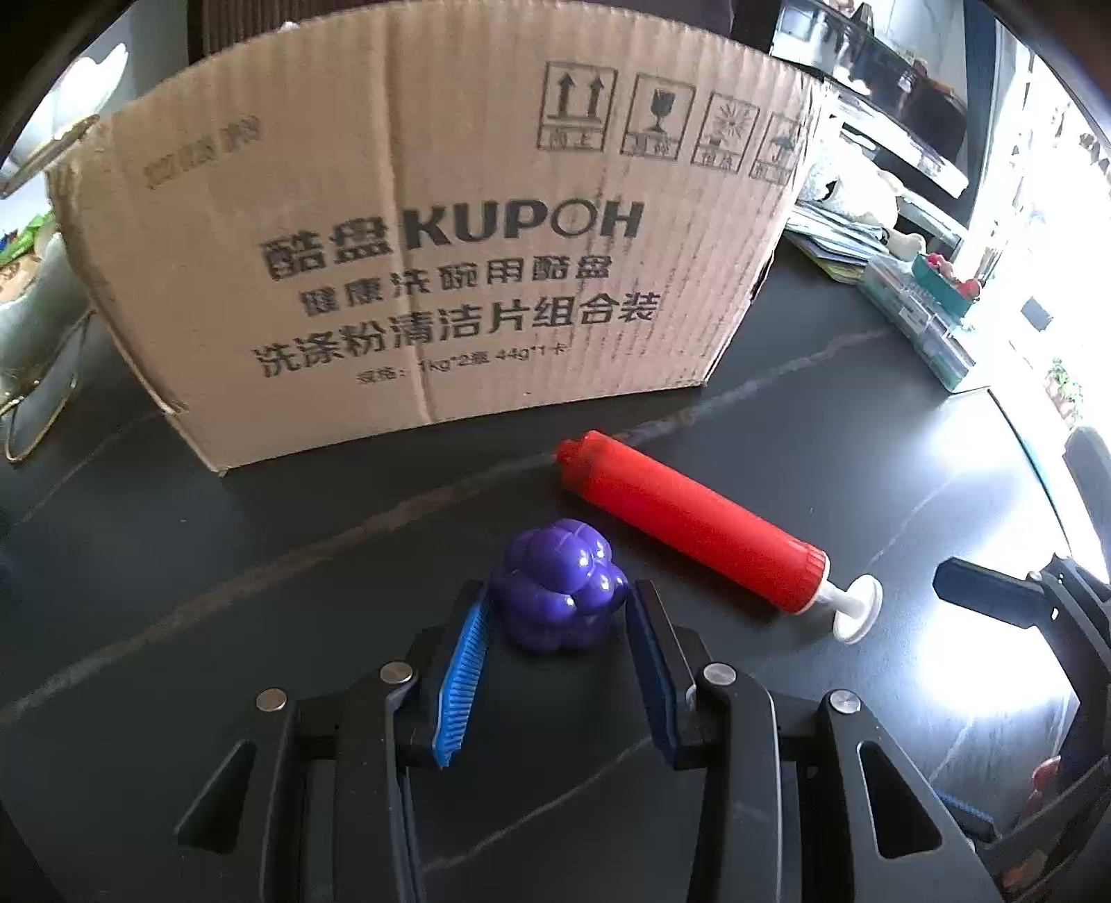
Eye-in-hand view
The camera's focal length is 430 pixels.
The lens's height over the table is 0.138 m.
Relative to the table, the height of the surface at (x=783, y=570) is 0.021 m.
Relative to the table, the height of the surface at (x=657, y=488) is 0.021 m.
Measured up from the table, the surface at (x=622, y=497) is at 0.017 m.
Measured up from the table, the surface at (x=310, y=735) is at 0.055 m.
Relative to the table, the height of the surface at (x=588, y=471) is 0.019 m.
